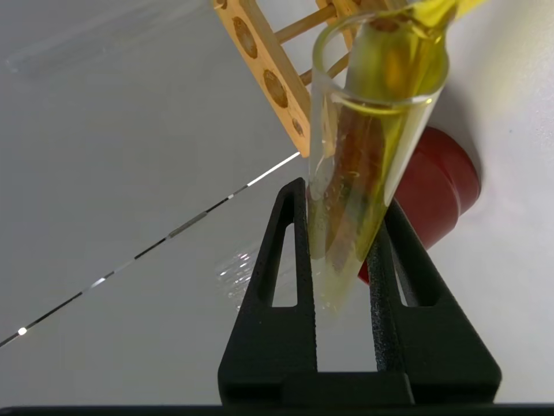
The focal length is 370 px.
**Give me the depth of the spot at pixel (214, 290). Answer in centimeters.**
41.1 cm.

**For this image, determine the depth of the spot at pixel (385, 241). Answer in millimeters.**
It's roughly 101 mm from the lens.

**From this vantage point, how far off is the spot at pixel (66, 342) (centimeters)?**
I'd estimate 37.8 cm.

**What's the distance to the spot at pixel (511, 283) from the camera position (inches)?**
Approximately 10.4 in.

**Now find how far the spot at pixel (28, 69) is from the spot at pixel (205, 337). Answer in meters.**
roughly 0.311 m

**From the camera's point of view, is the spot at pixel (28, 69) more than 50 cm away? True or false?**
false

